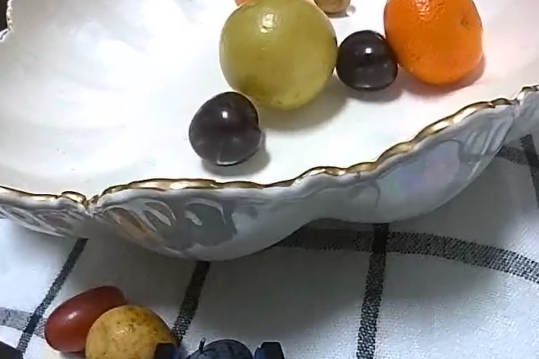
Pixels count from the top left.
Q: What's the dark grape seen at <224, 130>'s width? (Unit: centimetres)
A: 3 centimeters
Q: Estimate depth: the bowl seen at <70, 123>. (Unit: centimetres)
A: 22 centimeters
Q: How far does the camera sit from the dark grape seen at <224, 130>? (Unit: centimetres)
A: 16 centimeters
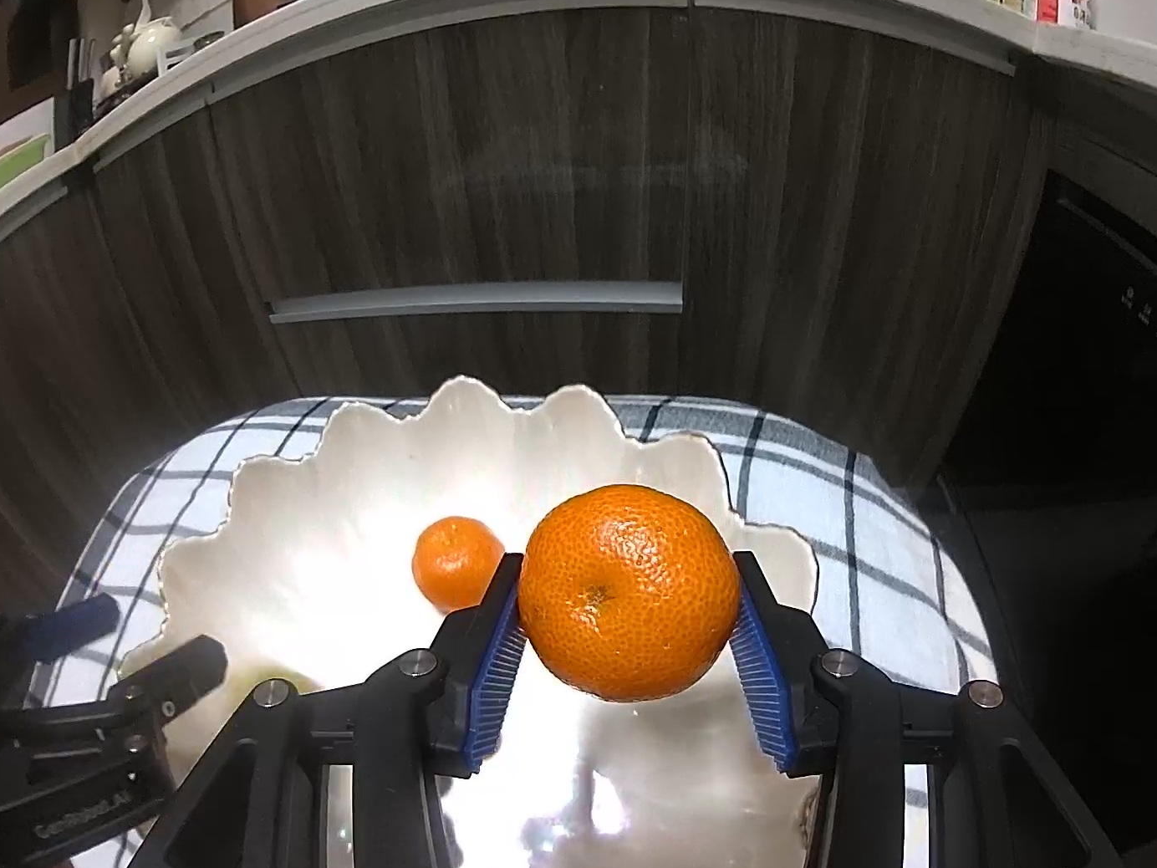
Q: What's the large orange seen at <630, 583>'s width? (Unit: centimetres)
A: 4 centimeters
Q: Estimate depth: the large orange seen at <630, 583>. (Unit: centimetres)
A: 9 centimeters
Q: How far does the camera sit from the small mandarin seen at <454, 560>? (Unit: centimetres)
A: 20 centimeters
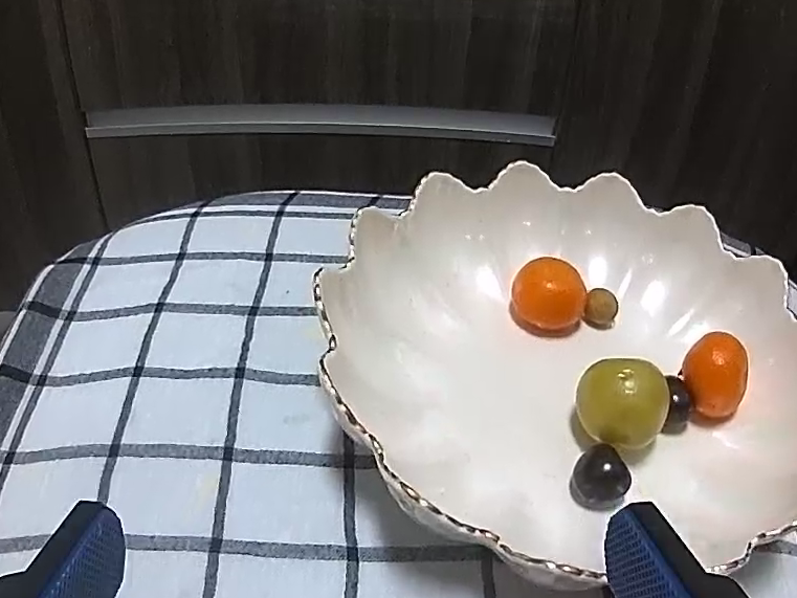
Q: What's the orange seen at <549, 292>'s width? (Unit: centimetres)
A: 4 centimeters
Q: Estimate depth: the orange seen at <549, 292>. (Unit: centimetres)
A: 36 centimeters
